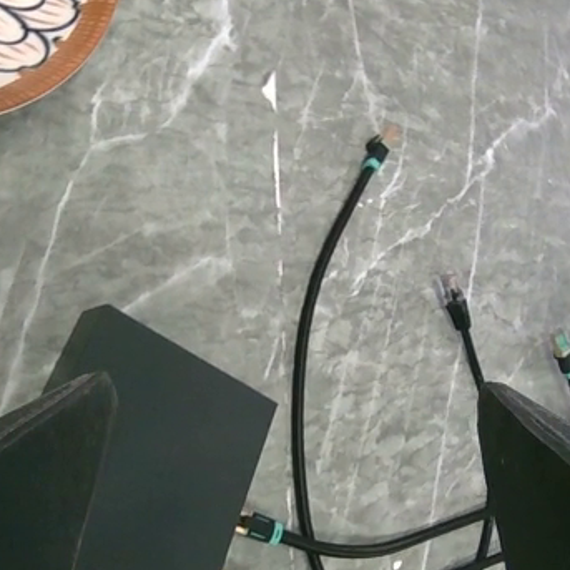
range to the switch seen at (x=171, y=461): 0.277 m
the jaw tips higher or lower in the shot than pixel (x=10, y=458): higher
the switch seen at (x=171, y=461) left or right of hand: left
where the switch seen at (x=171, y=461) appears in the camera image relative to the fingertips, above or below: below
